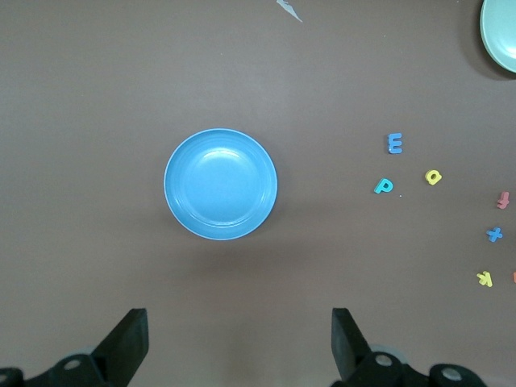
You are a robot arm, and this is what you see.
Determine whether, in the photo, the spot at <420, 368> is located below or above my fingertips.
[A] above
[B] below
[B]
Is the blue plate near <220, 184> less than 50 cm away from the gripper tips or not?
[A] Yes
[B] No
[A]
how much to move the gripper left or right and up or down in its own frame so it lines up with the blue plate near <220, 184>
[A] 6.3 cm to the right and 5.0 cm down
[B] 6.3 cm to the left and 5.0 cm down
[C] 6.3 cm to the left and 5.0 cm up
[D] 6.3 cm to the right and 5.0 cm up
[C]
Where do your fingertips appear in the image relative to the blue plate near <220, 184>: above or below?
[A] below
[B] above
[A]
